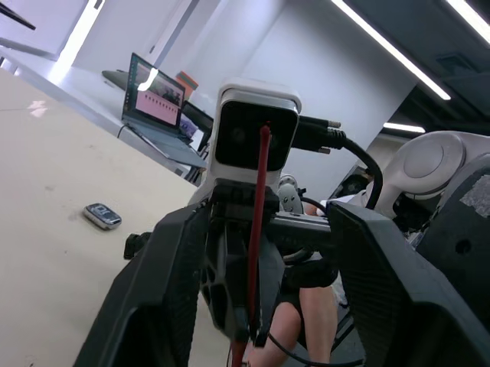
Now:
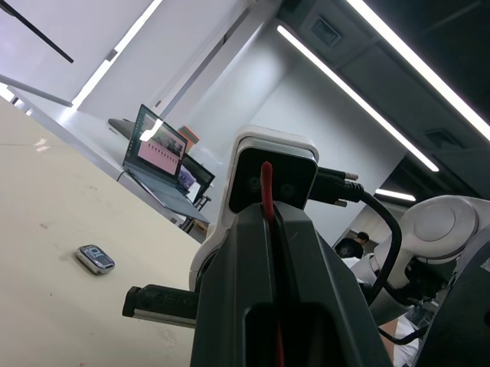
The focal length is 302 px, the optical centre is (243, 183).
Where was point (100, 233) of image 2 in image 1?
[105, 191]
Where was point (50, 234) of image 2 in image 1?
[56, 196]
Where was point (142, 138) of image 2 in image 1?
[139, 89]
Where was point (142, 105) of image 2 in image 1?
[134, 54]
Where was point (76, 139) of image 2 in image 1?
[71, 97]
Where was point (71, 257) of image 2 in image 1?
[79, 216]
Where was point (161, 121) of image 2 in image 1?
[156, 70]
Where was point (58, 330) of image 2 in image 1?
[75, 282]
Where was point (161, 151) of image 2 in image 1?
[158, 101]
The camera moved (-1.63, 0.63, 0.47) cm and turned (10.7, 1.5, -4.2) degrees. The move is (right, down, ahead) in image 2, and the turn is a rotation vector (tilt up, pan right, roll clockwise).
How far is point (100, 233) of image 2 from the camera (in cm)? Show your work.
Same point in image 1: (105, 191)
Lens distortion: small
Without the rotation = (105, 191) rotated by (-10.7, -1.5, 4.2) degrees = (90, 238)
Disparity in x = 90 - 100 = -10 px
Pixels from centre = 90 - 243 = -153 px
Depth = (focal length * move right - pixels from centre * move ahead) / disparity = (302 * (-1.63) - (-153) * 0.47) / (-10) = (-492.26 - (-71.91)) / (-10) = -420.35 / (-10) = 42.0 cm
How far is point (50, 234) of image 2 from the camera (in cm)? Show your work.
Same point in image 1: (56, 196)
Lens distortion: small
Without the rotation = (56, 196) rotated by (-10.7, -1.5, 4.2) degrees = (38, 240)
Disparity in x = 38 - 50 = -12 px
Pixels from centre = 38 - 243 = -205 px
Depth = (focal length * move right - pixels from centre * move ahead) / disparity = (302 * (-1.63) - (-205) * 0.47) / (-12) = (-492.26 - (-96.35)) / (-12) = -395.91 / (-12) = 33.0 cm
